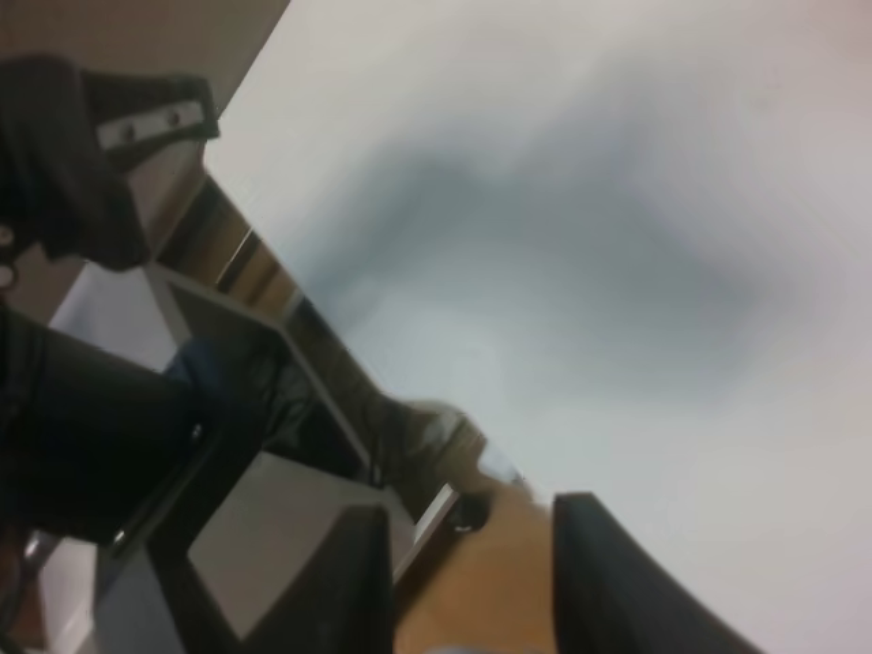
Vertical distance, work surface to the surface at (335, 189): 0 millimetres
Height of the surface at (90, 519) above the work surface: 42 millimetres
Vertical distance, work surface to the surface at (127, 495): 30 millimetres
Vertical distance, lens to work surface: 234 millimetres
